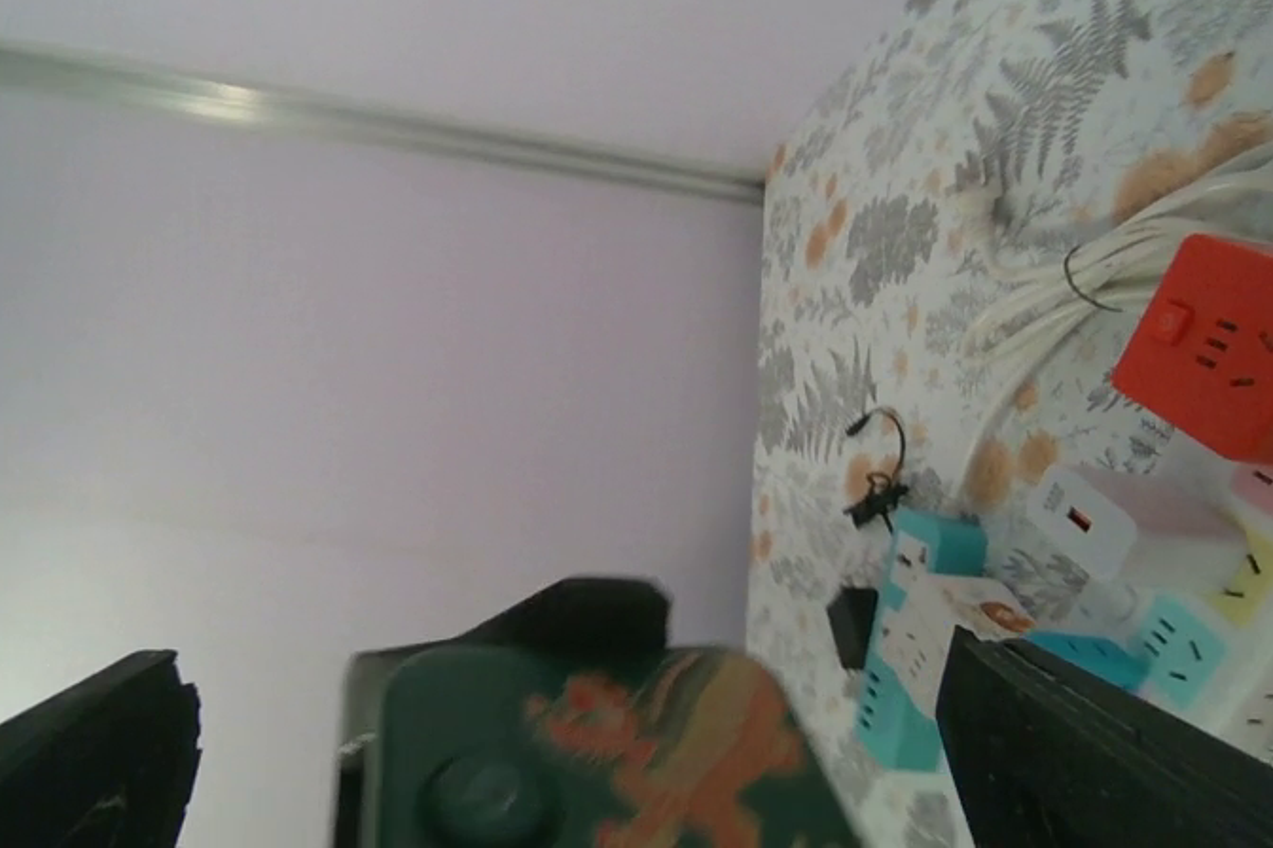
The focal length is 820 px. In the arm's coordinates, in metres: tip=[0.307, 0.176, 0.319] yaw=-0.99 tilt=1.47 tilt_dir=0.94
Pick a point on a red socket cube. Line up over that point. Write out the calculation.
Red socket cube: at (1258, 366)
Where the gripper would land: (740, 708)
Error right in the picture ≈ -0.025 m, after correcting for the viewing angle (in raw pixels, the point is right of the landing spot)
Error up in the picture ≈ 0.136 m
Picture right, in the arm's axes = (cos(yaw), sin(yaw)) = (cos(-0.99), sin(-0.99)) = (0.549, -0.836)
Picture up, in the arm's axes = (-sin(yaw), cos(yaw)) = (0.836, 0.549)
Move = error right · picture right + error up · picture up = -0.025 · (0.549, -0.836) + 0.136 · (0.836, 0.549) = (0.100, 0.096) m
Goal = tip + move = (0.307, 0.176) + (0.100, 0.096) = (0.407, 0.272) m
Distance to move = √(0.100² + 0.096²) = 0.139 m
Lined up before moving (within 0.02 m)? 0.139 ≥ 0.02, so no
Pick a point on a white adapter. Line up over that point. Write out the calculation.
White adapter: at (1086, 517)
Where the gripper would land: (740, 708)
Error right in the picture ≈ -0.112 m, after correcting for the viewing angle (in raw pixels, the point is right of the landing spot)
Error up in the picture ≈ 0.143 m
Picture right, in the arm's axes = (cos(yaw), sin(yaw)) = (cos(-0.99), sin(-0.99)) = (0.549, -0.836)
Picture up, in the arm's axes = (-sin(yaw), cos(yaw)) = (0.836, 0.549)
Move = error right · picture right + error up · picture up = -0.112 · (0.549, -0.836) + 0.143 · (0.836, 0.549) = (0.058, 0.172) m
Goal = tip + move = (0.307, 0.176) + (0.058, 0.172) = (0.365, 0.348) m
Distance to move = √(0.058² + 0.172²) = 0.182 m
Lined up before moving (within 0.02 m)? 0.182 ≥ 0.02, so no
